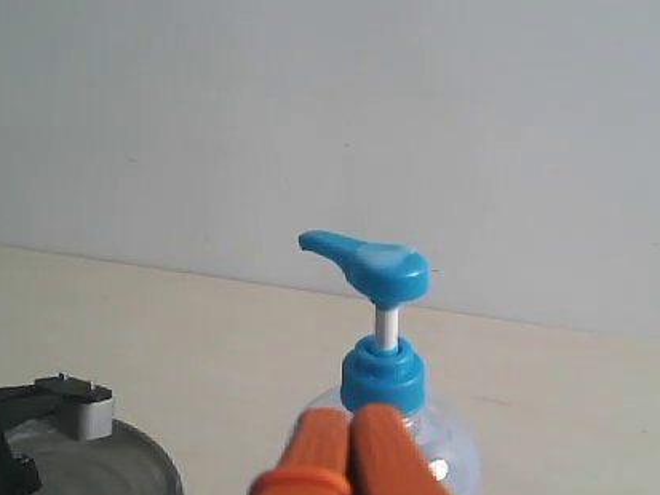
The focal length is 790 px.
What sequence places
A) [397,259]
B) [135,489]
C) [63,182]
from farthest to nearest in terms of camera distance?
[63,182] > [135,489] > [397,259]

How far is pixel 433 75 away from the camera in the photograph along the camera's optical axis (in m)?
0.685

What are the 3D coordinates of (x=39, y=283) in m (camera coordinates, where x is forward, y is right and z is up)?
(0.857, -0.313, -0.039)

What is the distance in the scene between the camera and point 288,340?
2.467 feet

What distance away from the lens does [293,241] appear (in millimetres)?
813

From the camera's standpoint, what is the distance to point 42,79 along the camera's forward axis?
81.6cm

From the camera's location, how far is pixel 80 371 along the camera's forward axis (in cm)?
70.8

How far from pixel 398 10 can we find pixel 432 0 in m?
0.030

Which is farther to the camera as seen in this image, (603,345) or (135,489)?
(603,345)

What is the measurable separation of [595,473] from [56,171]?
2.043 feet

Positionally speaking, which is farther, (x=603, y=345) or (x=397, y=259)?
(x=603, y=345)

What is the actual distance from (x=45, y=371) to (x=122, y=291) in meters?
0.150

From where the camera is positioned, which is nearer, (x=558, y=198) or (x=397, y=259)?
(x=397, y=259)

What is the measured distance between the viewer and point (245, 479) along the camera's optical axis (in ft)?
1.907

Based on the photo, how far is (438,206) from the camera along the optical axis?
0.742 m

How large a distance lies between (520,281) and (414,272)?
0.477 meters

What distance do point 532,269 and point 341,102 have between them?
238 millimetres

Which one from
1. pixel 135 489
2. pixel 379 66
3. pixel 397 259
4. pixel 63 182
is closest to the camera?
pixel 397 259

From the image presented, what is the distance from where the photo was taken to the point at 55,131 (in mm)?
843

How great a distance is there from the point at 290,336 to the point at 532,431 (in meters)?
0.248

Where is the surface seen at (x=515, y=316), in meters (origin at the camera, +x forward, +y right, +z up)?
(0.771, 0.182, -0.068)

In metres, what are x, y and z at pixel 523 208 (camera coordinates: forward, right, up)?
(0.716, 0.176, 0.036)

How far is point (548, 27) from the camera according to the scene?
2.089 feet
